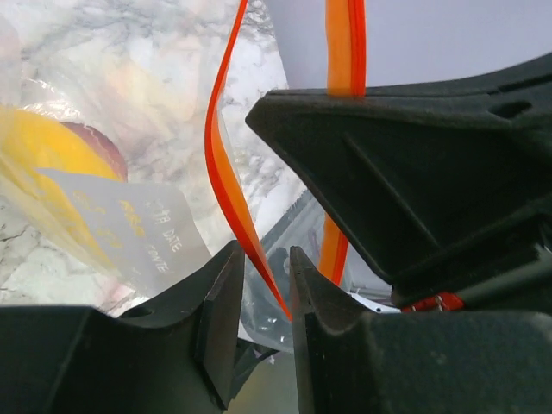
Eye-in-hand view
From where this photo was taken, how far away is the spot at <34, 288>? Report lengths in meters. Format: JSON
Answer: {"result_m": 0.277}
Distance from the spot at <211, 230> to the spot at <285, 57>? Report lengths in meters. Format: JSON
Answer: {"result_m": 0.333}
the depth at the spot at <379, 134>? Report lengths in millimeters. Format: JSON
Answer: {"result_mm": 105}
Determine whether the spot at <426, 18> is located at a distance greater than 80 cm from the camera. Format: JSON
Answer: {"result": false}
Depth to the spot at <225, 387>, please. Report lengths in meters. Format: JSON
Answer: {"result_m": 0.106}
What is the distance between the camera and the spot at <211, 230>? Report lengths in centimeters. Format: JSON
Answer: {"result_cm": 44.1}
